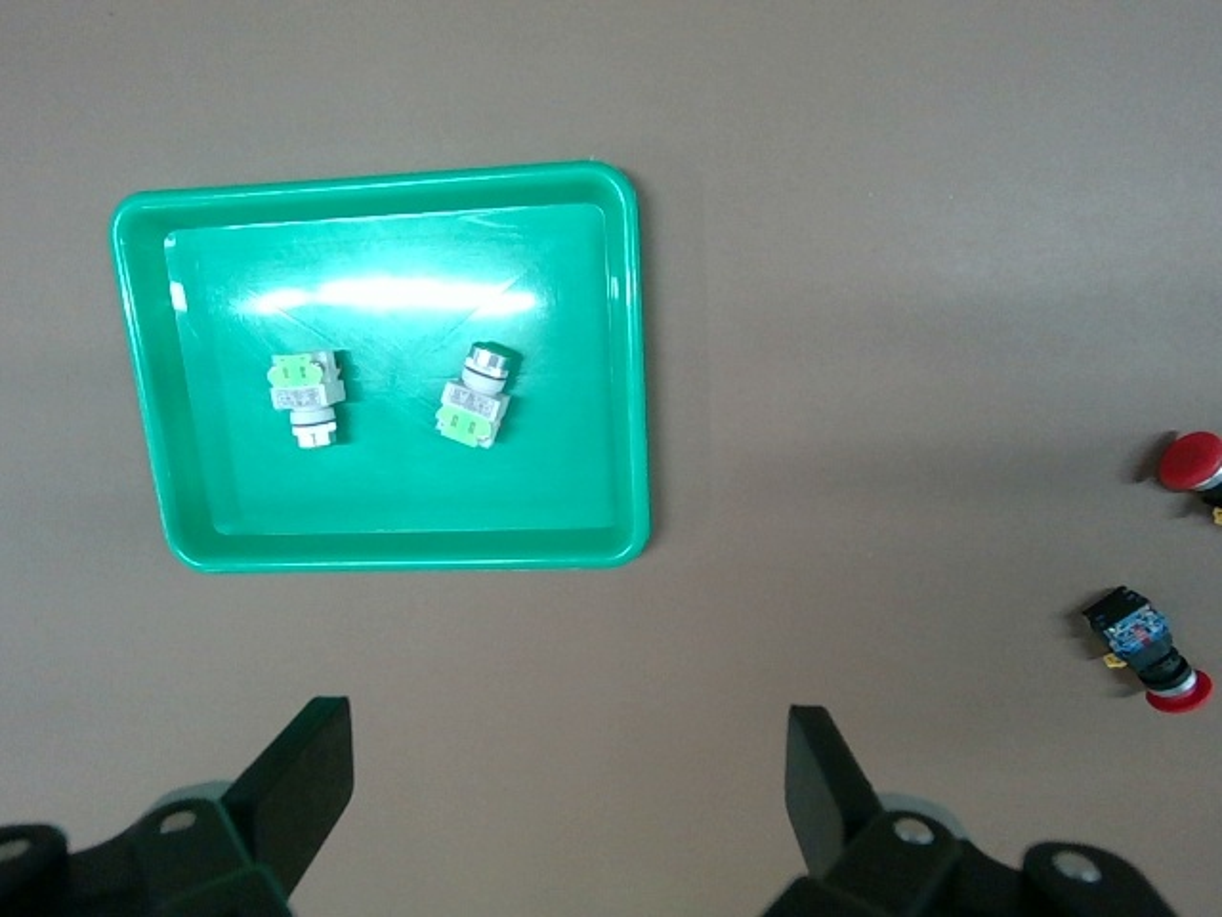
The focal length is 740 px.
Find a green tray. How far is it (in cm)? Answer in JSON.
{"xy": [392, 272], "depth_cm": 48.3}
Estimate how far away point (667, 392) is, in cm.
48.7
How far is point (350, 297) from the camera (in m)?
0.489
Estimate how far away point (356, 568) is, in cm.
50.6
